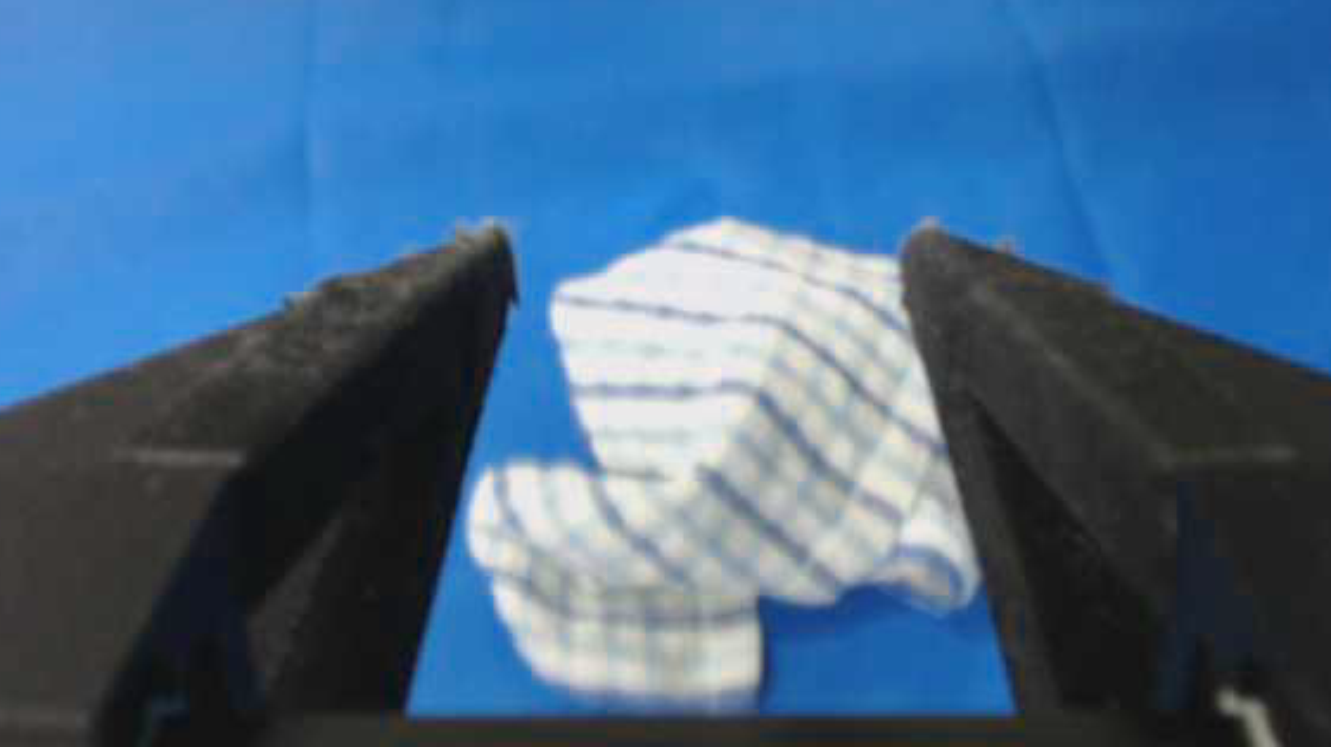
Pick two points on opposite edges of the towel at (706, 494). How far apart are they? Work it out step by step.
Real size ~ 13.6 cm
Opposite edges: (639, 252), (759, 681)
Apparent size = sqrt((759 - 639)**2 + (681 - 252)**2) = 445 px
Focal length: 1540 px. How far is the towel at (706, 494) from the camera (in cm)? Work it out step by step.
Depth = focal length * real size / apparent size = 1540 * 13.6 / 445 = 47.1 cm
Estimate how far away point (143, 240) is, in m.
0.56
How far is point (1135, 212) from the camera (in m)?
0.57
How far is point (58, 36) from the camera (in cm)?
64.5
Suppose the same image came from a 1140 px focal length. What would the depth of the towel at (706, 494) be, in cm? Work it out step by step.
Depth = focal length * real size / apparent size = 1140 * 13.6 / 445 = 34.8 cm
